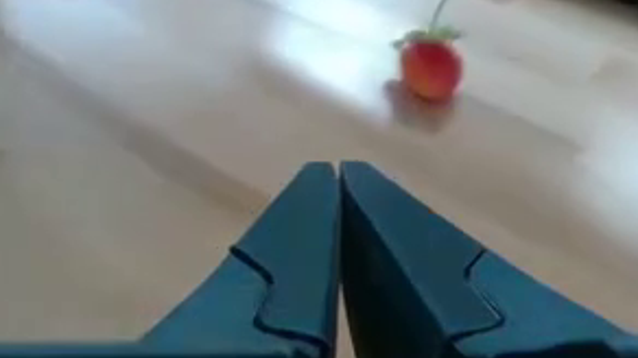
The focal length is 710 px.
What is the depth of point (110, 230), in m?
0.214
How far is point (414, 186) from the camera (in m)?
0.237
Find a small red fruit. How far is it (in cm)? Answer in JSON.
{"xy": [431, 62], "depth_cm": 27.2}
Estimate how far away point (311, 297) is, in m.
0.065
